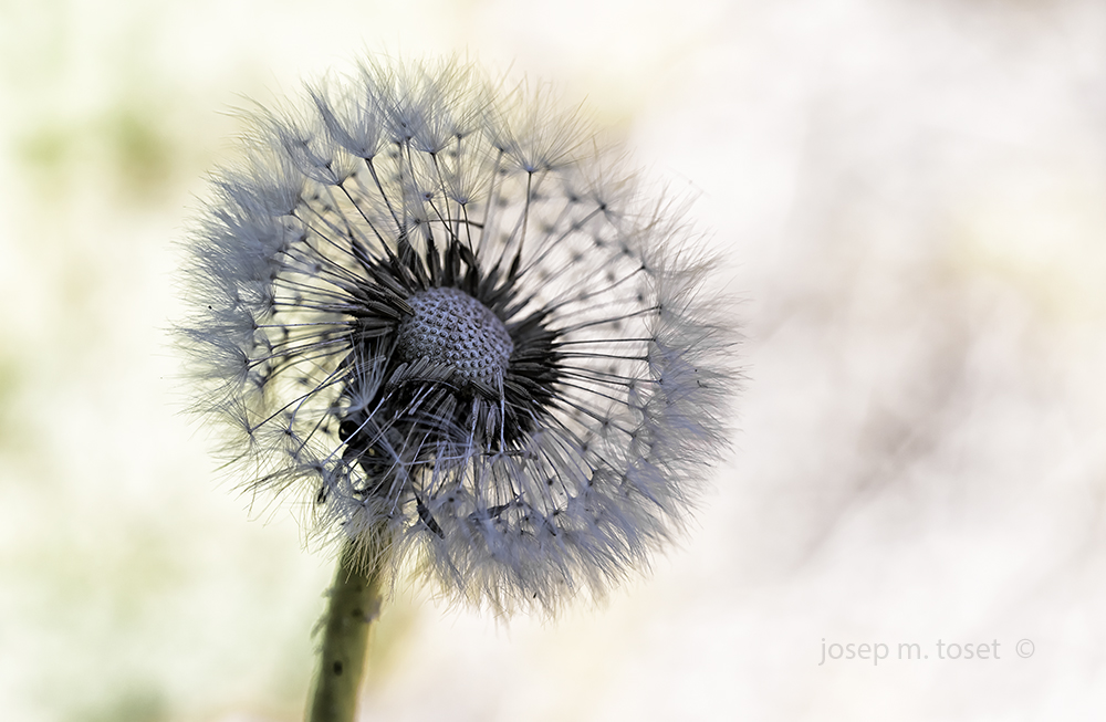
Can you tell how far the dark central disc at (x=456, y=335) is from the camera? 7.0 centimetres
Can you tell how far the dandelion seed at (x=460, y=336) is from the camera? 7.0 centimetres
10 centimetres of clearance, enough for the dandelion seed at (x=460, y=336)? yes
